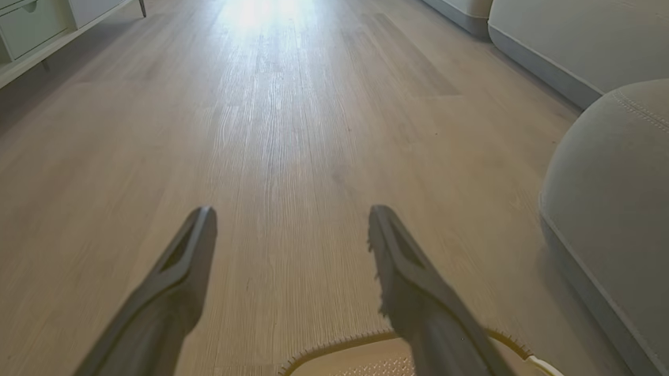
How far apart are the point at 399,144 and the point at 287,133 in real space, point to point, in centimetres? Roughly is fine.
About 32 centimetres.

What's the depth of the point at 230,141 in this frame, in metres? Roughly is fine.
The camera is 1.09 metres from the point at 230,141.

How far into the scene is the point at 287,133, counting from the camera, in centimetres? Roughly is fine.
About 112 centimetres from the camera.

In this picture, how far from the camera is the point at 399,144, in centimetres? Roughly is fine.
It's about 108 centimetres away.

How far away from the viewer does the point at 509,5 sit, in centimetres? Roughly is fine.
Around 146 centimetres.

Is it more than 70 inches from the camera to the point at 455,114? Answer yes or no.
no

